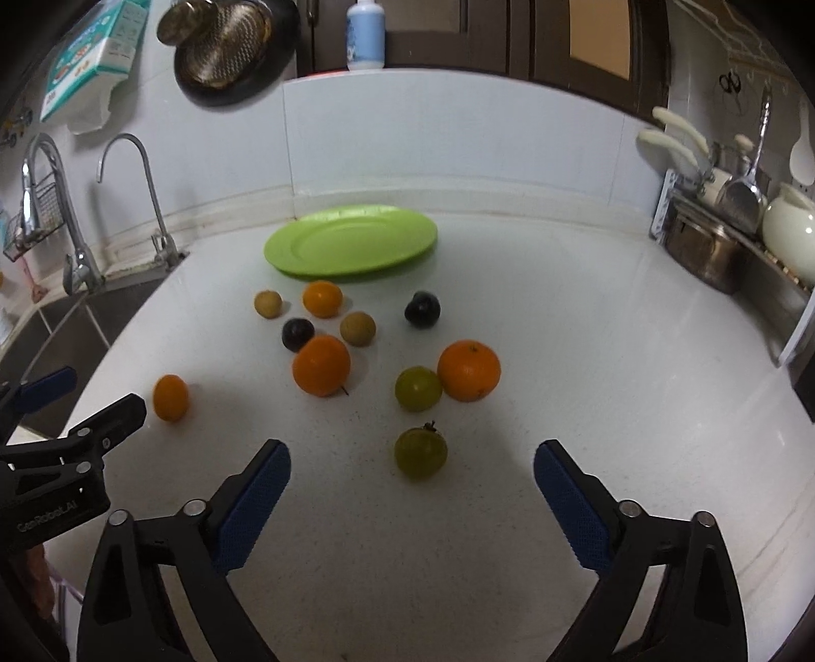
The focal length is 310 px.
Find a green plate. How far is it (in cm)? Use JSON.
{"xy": [352, 242], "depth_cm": 37.8}
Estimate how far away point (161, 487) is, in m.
0.141
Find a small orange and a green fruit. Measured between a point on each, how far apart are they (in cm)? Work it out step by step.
Small orange: at (170, 397), depth ~ 16.9 cm
Green fruit: at (421, 452), depth ~ 15.3 cm
Difference across the image ~ 17.4 cm
Depth difference = 16.9 - 15.3 = 1.6 cm
Straight-line distance = sqrt(difference across the image**2 + depth difference**2) = sqrt(17.4**2 + 1.6**2) = 17.5 cm
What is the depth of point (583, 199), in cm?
46.5
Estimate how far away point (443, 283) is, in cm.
31.1
